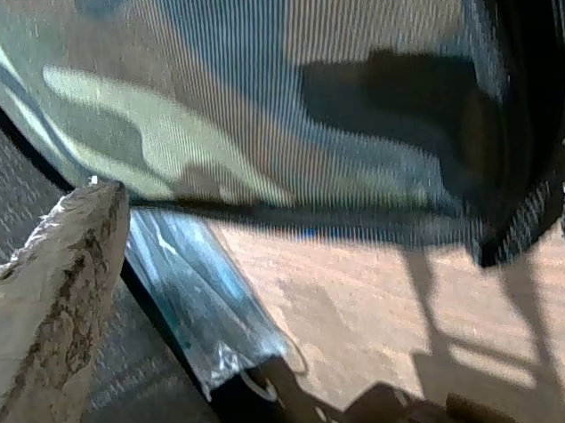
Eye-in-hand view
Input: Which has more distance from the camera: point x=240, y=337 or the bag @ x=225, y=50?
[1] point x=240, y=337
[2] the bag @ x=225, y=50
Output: [1]
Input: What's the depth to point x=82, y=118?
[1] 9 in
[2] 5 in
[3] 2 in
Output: [1]
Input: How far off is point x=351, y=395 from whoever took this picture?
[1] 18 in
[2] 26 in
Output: [2]
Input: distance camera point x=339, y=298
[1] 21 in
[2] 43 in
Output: [1]
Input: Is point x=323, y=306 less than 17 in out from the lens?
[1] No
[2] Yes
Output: [1]
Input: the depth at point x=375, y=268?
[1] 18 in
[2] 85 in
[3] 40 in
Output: [1]
